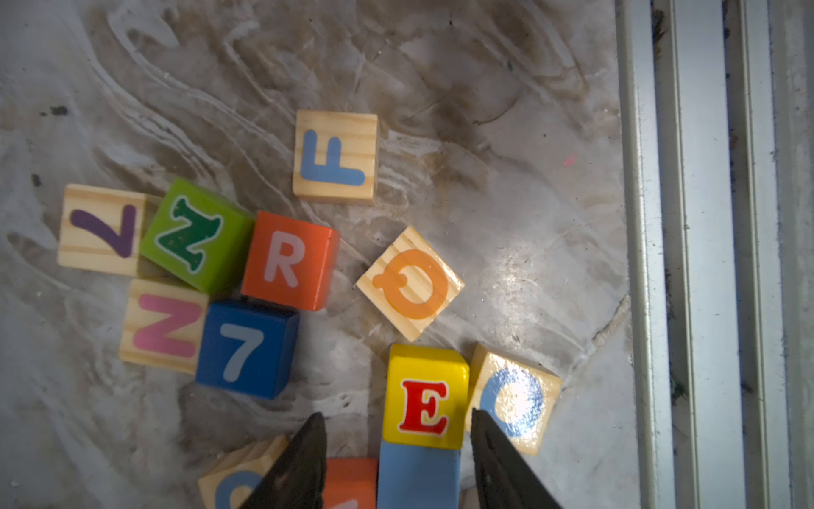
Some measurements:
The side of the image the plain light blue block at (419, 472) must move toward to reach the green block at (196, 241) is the left.
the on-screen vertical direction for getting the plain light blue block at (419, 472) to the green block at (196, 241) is up
